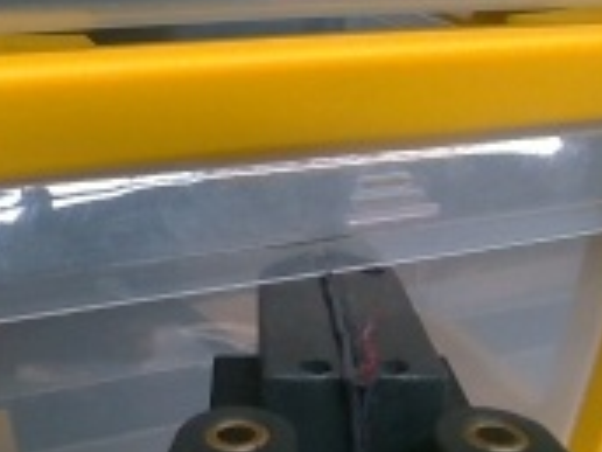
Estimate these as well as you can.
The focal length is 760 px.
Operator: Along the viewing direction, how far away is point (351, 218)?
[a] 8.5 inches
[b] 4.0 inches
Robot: b
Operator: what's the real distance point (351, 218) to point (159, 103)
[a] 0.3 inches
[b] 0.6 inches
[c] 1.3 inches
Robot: c
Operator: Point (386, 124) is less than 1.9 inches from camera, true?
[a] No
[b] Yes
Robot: a
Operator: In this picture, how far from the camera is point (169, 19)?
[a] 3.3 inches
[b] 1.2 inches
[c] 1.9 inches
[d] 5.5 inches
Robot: a
